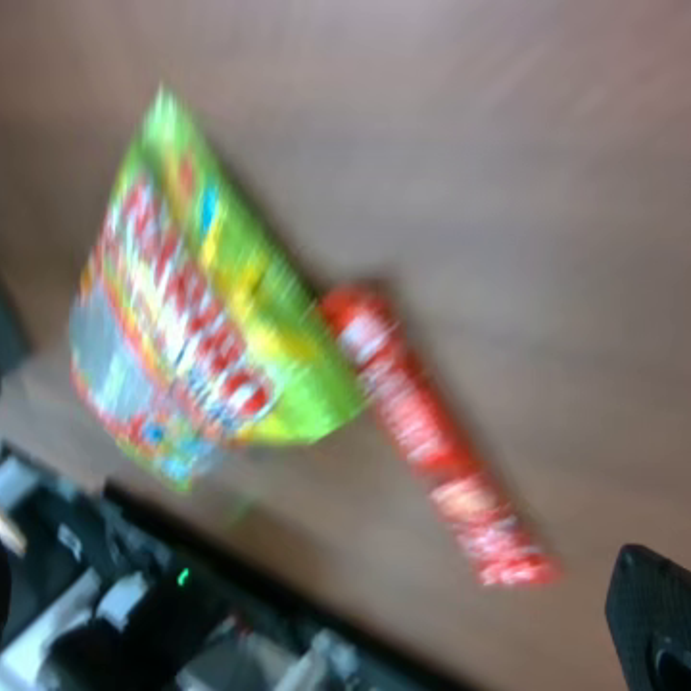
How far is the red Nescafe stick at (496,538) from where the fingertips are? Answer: about 195 mm
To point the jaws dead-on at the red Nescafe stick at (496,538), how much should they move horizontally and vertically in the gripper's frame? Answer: right: 79 mm / down: 115 mm
